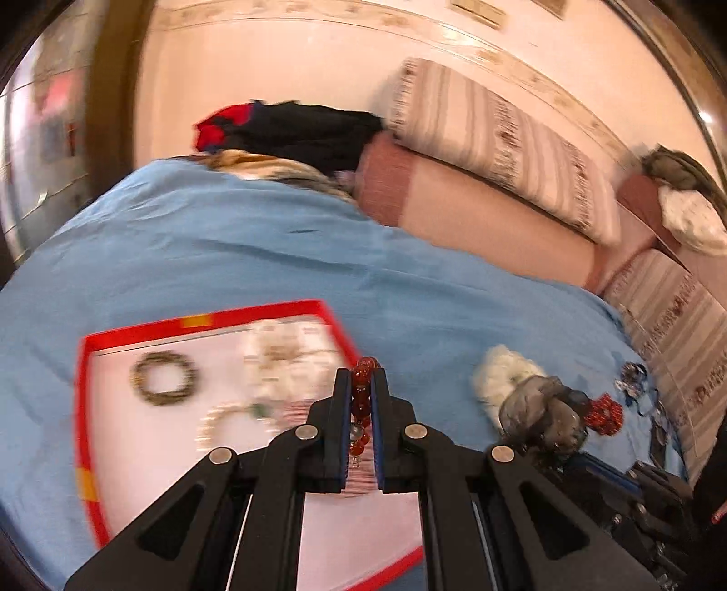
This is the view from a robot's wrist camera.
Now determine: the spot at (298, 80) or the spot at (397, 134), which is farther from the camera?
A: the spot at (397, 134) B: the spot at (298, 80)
B
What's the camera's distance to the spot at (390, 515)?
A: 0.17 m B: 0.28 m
A
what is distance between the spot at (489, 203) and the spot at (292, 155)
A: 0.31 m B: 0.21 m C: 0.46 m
C
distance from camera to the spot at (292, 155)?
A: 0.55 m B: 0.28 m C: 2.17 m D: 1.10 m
A
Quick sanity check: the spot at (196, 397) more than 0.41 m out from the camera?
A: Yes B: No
B
